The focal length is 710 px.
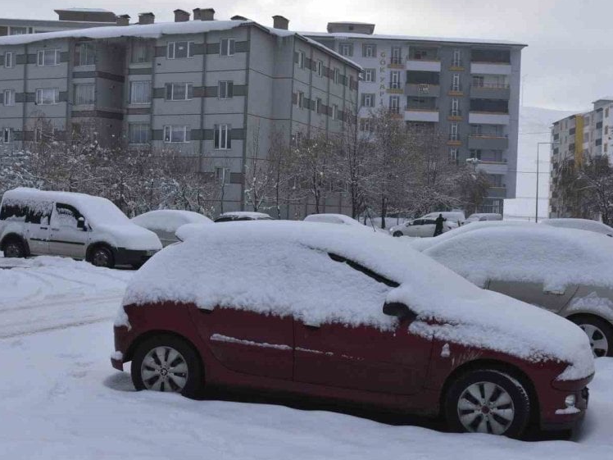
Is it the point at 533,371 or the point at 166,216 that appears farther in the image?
the point at 166,216

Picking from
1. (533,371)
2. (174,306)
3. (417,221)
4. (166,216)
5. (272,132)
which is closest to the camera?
(533,371)

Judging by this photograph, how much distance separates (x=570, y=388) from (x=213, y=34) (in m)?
50.0

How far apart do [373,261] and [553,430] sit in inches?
73.9

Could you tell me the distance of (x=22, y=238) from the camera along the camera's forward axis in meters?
18.1

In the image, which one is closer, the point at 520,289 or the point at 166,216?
the point at 520,289

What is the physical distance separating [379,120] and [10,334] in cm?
4011

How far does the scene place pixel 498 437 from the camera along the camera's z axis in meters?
5.08

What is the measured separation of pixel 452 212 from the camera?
42942mm

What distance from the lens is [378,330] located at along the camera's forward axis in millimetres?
5472

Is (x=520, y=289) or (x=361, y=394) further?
(x=520, y=289)

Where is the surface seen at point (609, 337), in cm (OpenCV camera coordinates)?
(343, 122, 792)

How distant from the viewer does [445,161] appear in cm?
5914

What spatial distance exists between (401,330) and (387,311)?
18cm

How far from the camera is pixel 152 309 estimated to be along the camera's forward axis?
6213 mm

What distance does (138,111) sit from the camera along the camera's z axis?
55677 millimetres

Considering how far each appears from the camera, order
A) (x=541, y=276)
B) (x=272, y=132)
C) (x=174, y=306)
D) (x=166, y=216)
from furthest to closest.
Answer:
(x=272, y=132) → (x=166, y=216) → (x=541, y=276) → (x=174, y=306)

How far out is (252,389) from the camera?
234 inches

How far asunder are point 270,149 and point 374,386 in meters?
44.0

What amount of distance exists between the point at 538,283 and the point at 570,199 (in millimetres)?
62486

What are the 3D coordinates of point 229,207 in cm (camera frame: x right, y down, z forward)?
(-557, -162, 5213)

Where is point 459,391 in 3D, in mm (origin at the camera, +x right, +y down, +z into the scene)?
(1135, 1199, 5255)

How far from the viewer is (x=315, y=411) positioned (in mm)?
5692
